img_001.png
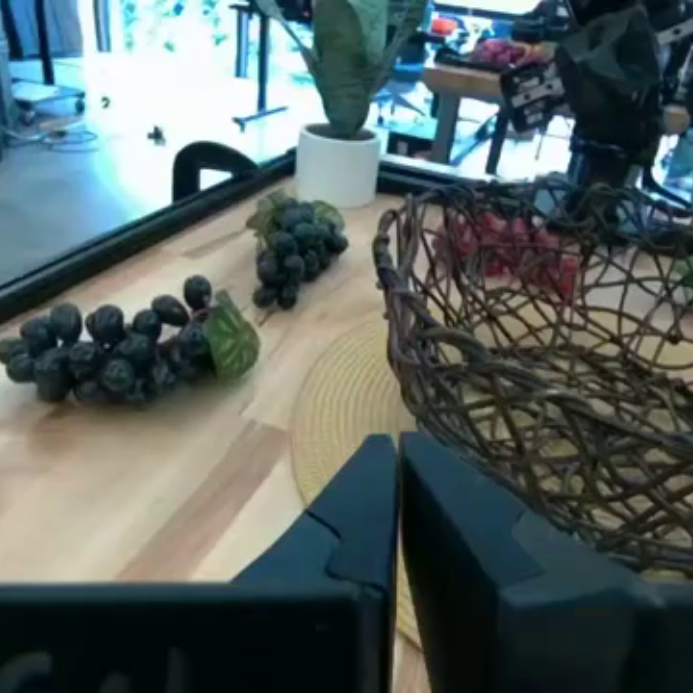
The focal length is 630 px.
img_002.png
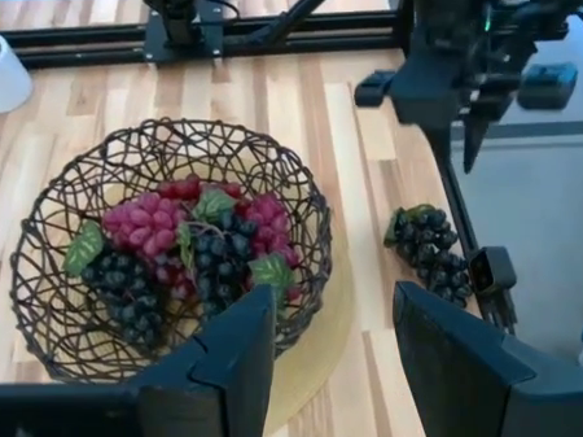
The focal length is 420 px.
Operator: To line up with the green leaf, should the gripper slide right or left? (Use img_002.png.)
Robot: left
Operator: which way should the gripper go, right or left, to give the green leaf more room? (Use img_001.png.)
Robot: right
